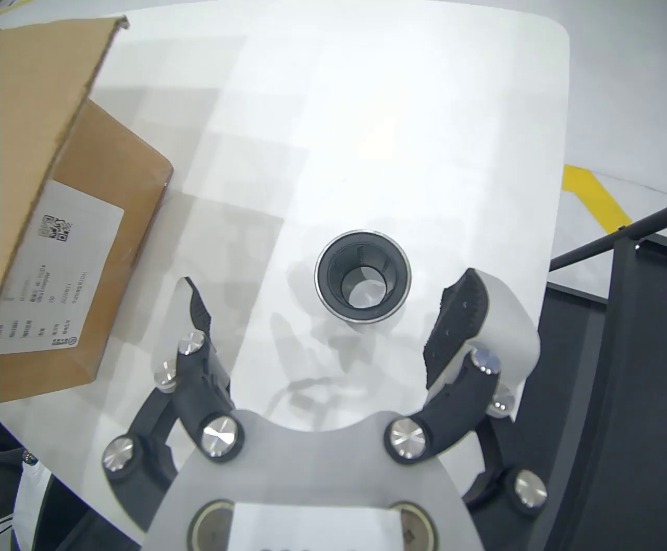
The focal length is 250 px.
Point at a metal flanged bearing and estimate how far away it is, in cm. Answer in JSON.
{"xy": [357, 257], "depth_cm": 15.2}
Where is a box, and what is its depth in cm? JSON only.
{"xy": [82, 188], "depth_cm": 18.2}
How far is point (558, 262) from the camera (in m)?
0.520
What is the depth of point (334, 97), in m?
0.238
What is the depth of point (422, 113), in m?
0.217
